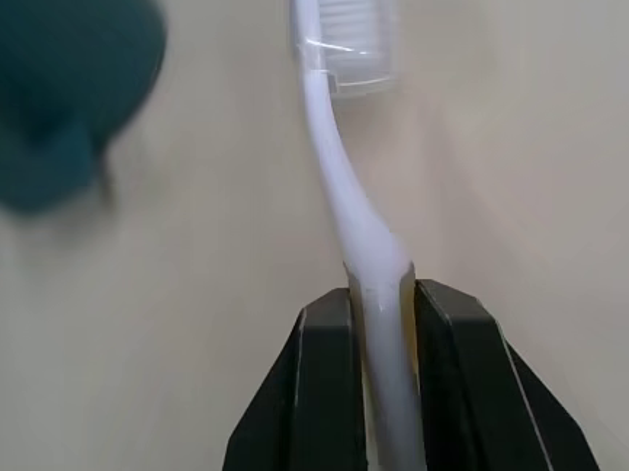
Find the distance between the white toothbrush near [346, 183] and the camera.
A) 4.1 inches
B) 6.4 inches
A

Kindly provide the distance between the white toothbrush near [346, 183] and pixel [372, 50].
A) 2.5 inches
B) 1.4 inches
B

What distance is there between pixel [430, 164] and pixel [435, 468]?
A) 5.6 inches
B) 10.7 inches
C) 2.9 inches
C

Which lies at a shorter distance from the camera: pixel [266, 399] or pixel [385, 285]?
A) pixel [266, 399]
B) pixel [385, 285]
A

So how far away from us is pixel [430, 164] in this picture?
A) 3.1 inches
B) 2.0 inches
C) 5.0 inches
C

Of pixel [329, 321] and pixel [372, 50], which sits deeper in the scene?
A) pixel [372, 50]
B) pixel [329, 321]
A

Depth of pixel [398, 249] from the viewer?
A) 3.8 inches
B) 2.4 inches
A

